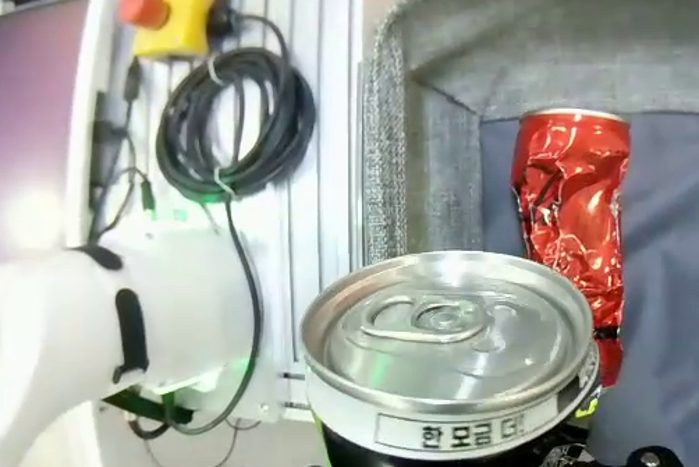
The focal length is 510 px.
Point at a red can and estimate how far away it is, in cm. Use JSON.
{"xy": [572, 151], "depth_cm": 20.0}
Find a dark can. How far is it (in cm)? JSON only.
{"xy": [451, 360], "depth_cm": 9.7}
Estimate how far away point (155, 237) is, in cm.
37.8
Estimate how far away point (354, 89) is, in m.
0.415
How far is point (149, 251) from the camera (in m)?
0.358
